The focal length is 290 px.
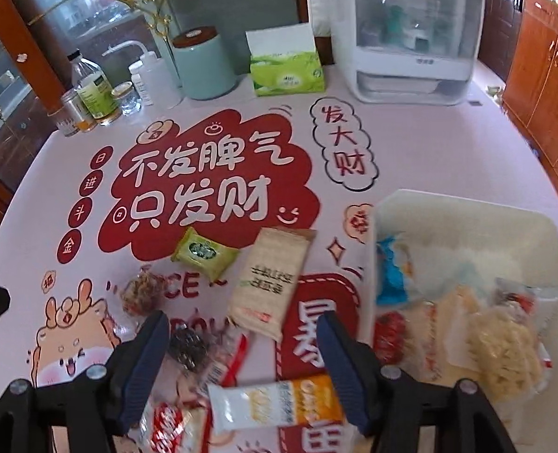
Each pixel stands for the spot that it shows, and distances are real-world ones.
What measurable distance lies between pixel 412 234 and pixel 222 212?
231mm

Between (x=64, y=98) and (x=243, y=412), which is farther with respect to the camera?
(x=64, y=98)

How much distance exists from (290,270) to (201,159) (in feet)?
0.760

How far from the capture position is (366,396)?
7.0cm

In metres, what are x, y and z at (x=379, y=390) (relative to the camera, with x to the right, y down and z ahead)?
(0.032, 0.049, 0.073)

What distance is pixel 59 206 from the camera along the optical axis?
16.28 inches

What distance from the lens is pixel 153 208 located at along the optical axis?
1.241 feet

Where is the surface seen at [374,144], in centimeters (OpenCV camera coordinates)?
(14.5, -12.2, 40.0)

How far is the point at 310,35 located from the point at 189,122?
28.0cm

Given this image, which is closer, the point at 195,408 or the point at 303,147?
the point at 195,408

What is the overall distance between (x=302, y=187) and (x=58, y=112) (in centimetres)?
59.8

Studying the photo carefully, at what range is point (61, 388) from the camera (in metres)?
0.059

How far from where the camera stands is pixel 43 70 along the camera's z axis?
43.5 centimetres

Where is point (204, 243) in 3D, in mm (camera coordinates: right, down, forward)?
(-86, 20, 320)

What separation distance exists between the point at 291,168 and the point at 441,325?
272 millimetres

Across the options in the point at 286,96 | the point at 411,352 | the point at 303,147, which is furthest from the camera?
the point at 286,96

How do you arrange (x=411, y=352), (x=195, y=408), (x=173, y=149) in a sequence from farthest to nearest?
(x=173, y=149) > (x=195, y=408) > (x=411, y=352)

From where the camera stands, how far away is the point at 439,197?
0.241 meters

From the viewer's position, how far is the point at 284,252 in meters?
0.307

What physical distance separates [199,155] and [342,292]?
0.969 feet

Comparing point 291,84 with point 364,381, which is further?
point 291,84

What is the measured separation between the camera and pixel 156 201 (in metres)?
0.385

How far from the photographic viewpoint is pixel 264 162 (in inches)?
15.76
